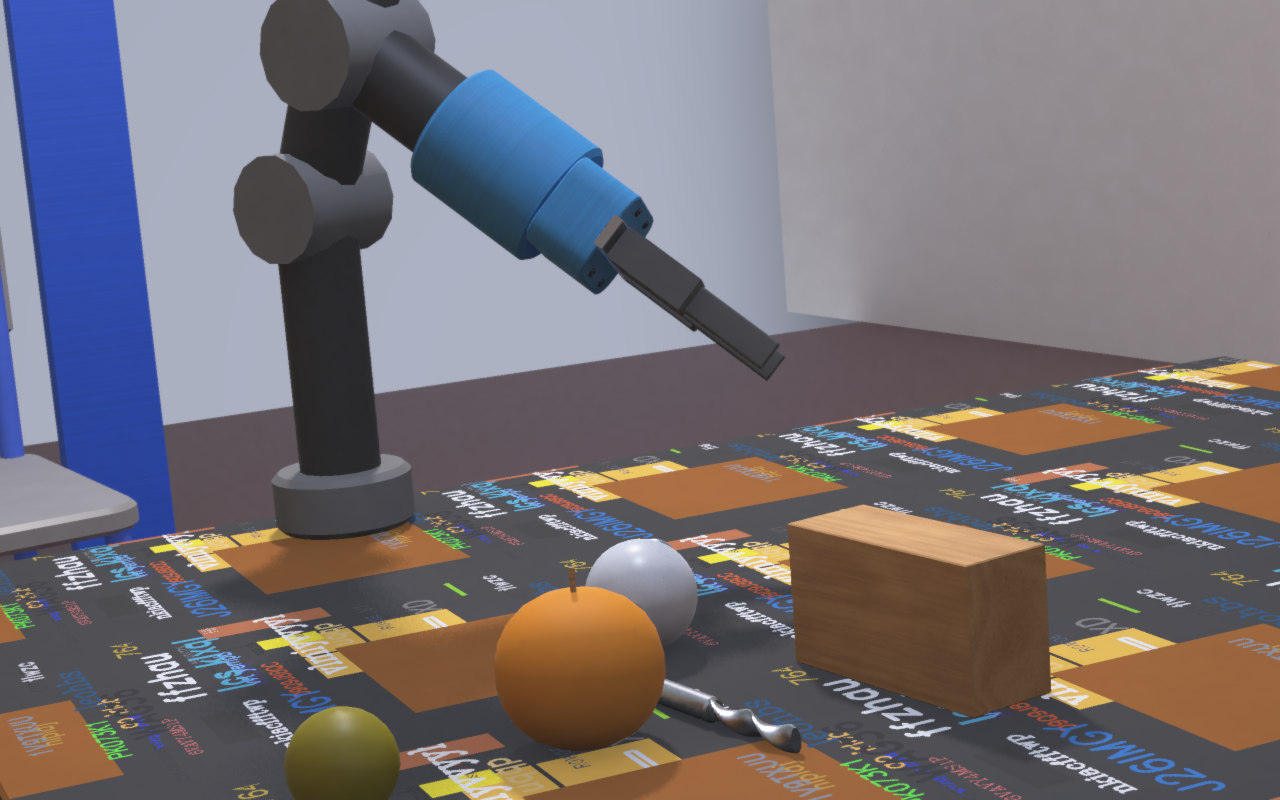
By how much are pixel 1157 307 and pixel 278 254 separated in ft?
13.97

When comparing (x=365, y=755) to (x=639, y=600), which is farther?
(x=639, y=600)

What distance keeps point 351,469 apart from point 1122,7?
424.4 centimetres

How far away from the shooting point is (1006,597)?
870 millimetres

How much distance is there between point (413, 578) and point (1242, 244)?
4130 mm

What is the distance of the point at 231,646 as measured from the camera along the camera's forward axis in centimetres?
105.1

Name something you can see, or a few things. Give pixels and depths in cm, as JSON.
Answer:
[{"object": "block", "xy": [921, 608], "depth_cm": 88.1}]

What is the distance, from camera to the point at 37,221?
342.5 cm

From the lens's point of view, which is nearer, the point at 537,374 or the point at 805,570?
the point at 805,570

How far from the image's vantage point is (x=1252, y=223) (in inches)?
194.36

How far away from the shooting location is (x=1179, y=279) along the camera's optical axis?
5157 mm

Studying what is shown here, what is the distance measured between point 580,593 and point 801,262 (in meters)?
5.64

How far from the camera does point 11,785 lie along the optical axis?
875 millimetres

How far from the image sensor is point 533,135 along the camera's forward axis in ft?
3.59

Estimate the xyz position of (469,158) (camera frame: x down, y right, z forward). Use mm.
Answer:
(-122, -86, 1095)

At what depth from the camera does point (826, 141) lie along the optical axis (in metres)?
6.25

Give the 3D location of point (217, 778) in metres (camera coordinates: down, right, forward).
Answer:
(0.151, -0.169, 0.864)

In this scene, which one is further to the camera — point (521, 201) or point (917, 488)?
point (917, 488)
